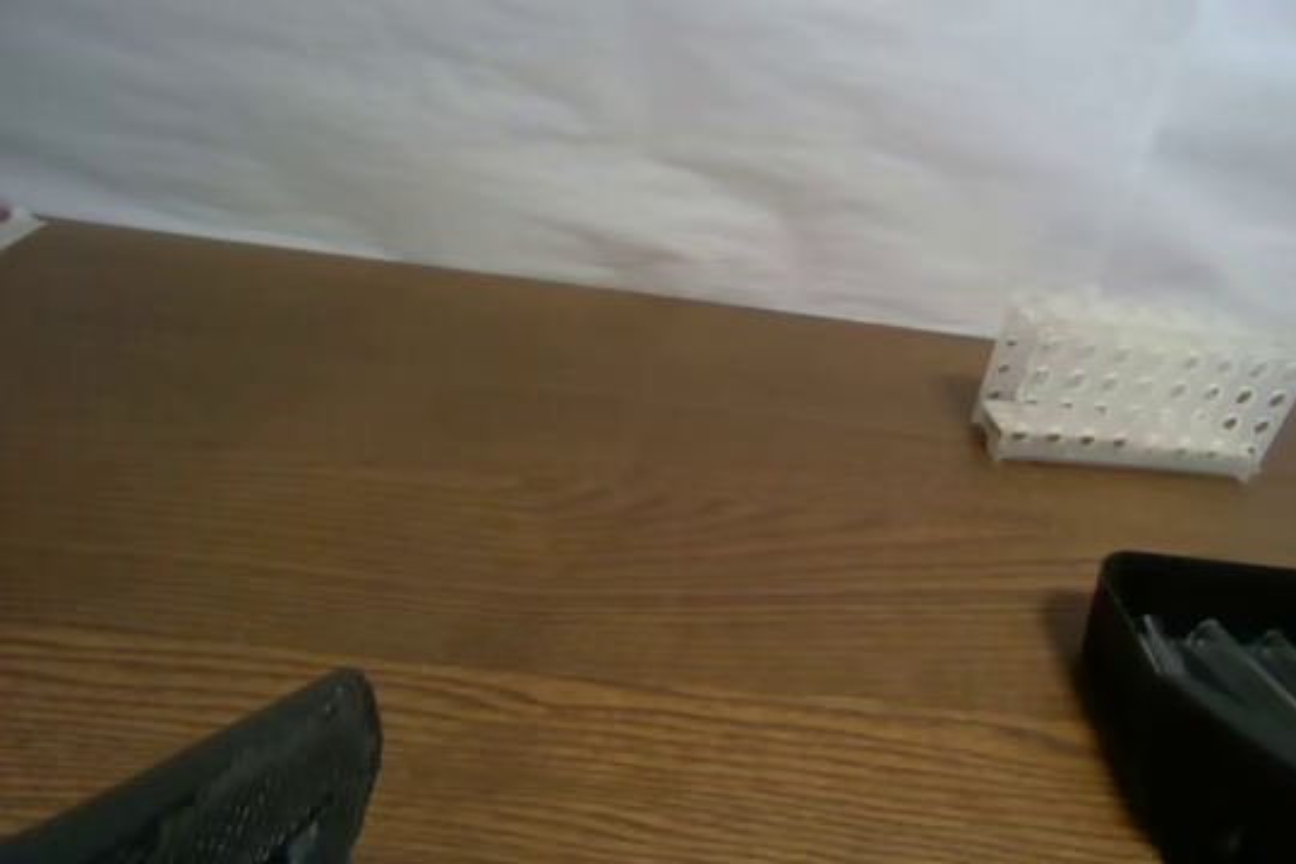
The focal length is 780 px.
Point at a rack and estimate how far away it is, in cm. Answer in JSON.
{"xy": [1141, 392], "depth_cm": 46.5}
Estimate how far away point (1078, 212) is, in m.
0.592
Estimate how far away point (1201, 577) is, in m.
0.345
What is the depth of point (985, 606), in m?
0.372
